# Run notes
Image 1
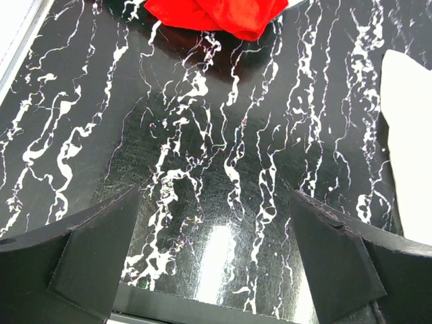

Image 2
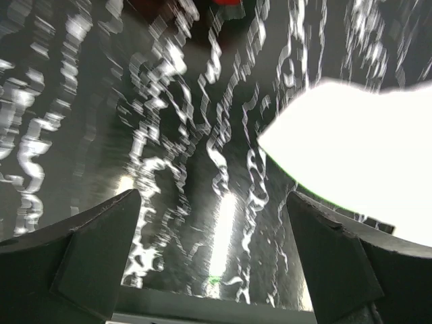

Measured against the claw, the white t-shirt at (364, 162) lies right.
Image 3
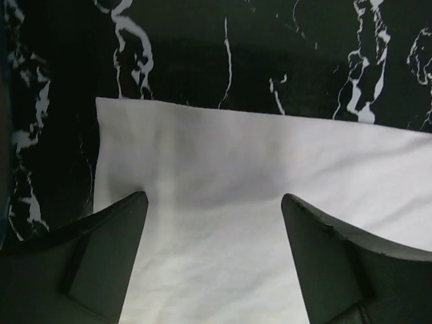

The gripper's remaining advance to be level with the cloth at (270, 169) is two centimetres.
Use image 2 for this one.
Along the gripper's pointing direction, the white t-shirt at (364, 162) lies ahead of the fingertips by seventeen centimetres.
